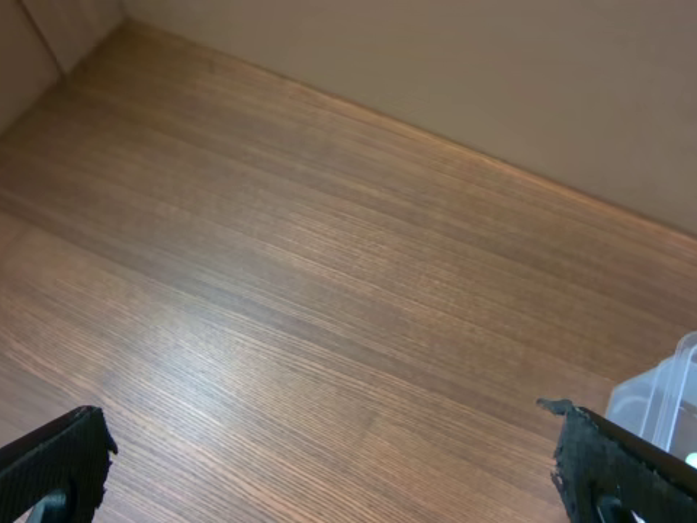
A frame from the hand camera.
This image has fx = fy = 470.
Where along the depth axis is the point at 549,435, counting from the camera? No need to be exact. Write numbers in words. thirty-seven centimetres
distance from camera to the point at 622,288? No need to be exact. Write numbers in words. forty-three centimetres
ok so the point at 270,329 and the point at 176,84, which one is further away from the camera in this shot the point at 176,84
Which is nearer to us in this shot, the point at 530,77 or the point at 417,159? the point at 530,77
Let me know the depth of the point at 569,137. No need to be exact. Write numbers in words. forty-two centimetres
